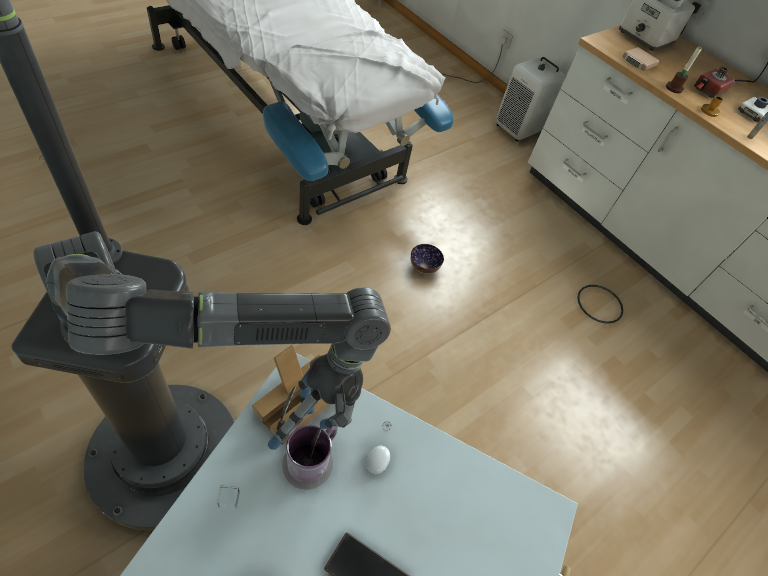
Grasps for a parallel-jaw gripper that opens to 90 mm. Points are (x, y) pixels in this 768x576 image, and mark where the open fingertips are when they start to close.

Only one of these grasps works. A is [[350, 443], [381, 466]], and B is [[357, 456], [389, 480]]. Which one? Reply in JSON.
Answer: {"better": "B", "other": "finger_hits_object"}

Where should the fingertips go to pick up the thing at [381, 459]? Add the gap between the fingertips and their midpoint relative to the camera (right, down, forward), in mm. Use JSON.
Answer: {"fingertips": [[364, 453], [390, 469]], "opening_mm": 64, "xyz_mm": [-13, 364, 1121]}

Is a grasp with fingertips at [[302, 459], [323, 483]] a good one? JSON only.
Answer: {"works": true}

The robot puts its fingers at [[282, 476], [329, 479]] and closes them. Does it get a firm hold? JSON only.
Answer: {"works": false, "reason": "slips"}

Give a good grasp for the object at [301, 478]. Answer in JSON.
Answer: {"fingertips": [[284, 464], [331, 461]]}

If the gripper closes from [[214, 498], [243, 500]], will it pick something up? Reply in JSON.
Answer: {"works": true}

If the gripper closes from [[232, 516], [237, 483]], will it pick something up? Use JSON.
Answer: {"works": true}

